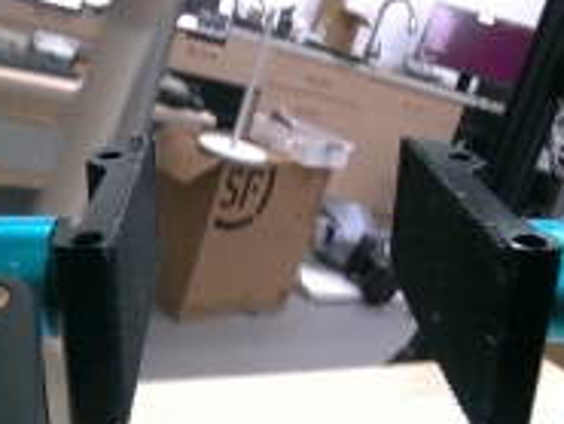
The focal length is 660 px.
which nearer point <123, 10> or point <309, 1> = point <123, 10>
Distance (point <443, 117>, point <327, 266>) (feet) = 4.4
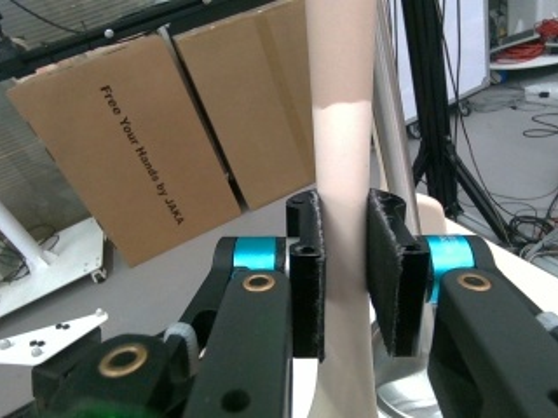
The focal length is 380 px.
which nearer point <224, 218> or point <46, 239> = point <224, 218>
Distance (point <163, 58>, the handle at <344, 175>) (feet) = 5.6
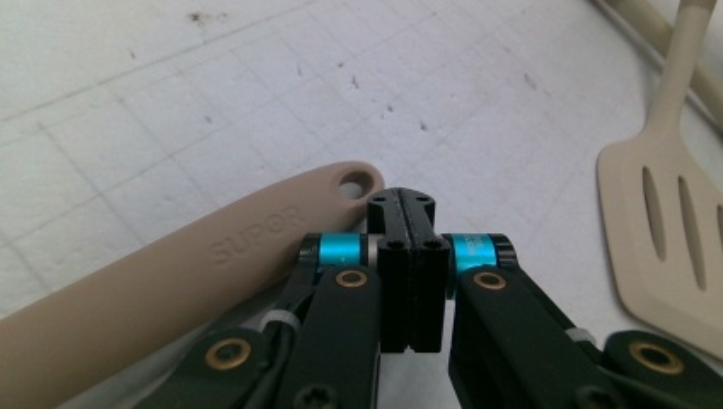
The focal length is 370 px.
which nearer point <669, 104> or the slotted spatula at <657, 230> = slotted spatula at <657, 230>
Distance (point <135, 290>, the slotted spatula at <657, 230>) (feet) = 0.6
